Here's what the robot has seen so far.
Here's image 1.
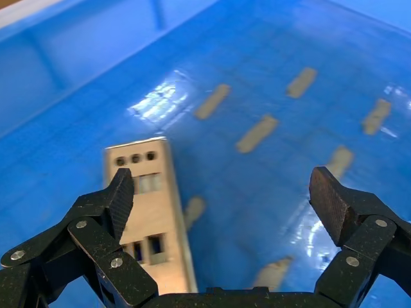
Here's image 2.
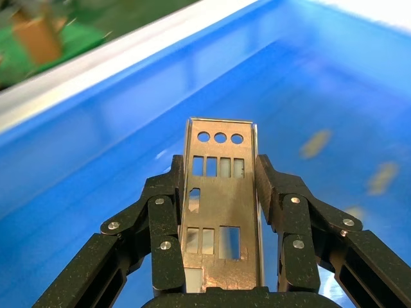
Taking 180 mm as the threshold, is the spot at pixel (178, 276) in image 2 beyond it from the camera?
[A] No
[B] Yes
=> [A] No
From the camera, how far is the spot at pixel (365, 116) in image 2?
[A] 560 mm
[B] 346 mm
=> [B] 346 mm
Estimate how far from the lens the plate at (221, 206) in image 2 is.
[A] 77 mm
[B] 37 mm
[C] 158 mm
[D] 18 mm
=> [C] 158 mm
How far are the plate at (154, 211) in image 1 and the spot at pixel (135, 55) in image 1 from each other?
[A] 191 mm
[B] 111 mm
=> [A] 191 mm
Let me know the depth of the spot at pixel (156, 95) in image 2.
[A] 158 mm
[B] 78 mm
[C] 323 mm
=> [C] 323 mm
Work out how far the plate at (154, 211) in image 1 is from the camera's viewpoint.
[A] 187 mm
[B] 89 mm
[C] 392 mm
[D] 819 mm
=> [A] 187 mm
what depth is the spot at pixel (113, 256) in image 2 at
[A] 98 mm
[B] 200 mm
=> [A] 98 mm
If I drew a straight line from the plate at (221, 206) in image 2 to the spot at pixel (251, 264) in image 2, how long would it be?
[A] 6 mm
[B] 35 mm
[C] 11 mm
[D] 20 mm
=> [B] 35 mm
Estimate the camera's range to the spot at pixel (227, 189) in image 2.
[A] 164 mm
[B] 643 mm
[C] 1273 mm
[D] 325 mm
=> [A] 164 mm
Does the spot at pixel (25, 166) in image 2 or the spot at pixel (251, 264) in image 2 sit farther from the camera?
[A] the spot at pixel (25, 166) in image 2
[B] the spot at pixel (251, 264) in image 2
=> [A] the spot at pixel (25, 166) in image 2
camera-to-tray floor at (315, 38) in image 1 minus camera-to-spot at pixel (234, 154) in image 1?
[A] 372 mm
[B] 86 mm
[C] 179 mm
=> [B] 86 mm
